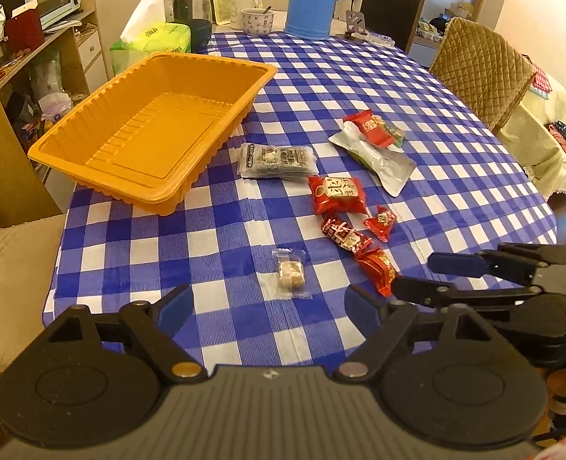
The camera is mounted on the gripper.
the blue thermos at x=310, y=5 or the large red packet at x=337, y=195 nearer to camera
the large red packet
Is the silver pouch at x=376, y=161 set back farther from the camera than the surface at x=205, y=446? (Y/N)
Y
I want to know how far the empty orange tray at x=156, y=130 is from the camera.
33.8 centimeters
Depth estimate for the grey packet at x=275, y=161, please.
29.7 centimeters
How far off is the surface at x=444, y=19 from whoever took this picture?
265.6 centimeters
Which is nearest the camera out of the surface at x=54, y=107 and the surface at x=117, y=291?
the surface at x=117, y=291
